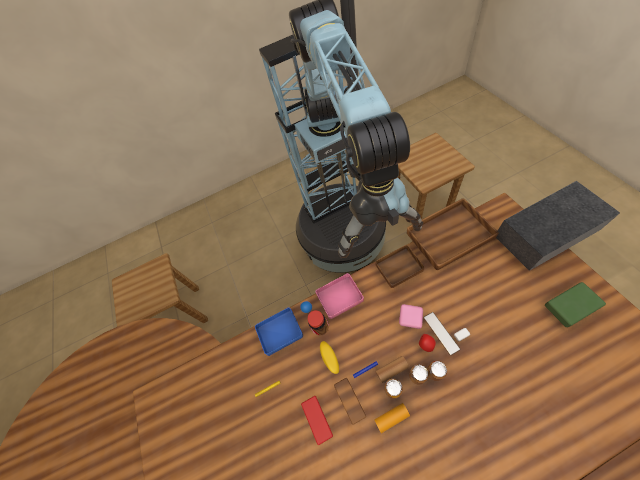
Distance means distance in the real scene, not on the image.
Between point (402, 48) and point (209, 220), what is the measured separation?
2100mm

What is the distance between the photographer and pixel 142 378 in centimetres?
125.9

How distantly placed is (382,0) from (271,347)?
2348 mm

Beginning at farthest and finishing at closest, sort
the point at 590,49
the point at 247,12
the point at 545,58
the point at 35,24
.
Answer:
the point at 545,58, the point at 590,49, the point at 247,12, the point at 35,24

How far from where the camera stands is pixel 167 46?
1.777 m

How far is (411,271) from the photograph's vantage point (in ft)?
4.225

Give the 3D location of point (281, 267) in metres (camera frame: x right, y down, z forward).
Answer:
(-0.279, 0.200, 2.243)

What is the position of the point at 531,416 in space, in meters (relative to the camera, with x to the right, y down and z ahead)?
(0.672, 0.561, 0.982)

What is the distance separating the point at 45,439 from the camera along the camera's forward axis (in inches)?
47.14

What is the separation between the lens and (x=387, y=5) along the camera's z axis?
217.0 centimetres

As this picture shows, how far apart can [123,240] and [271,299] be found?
4.821 feet

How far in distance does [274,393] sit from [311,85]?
1.076 m

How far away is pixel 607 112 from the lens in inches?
81.11

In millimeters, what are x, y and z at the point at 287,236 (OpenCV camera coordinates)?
(-250, -27, 2372)

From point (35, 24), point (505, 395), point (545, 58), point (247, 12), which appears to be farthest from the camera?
point (545, 58)

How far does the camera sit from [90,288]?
7.918 ft

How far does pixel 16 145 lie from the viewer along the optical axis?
1808mm

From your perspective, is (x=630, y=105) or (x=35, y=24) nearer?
(x=35, y=24)

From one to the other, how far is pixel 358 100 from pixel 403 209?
0.222 m

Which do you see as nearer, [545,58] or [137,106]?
[137,106]

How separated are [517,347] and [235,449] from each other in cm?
104.4

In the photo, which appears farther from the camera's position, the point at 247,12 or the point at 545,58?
the point at 545,58

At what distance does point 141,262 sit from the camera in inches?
97.03
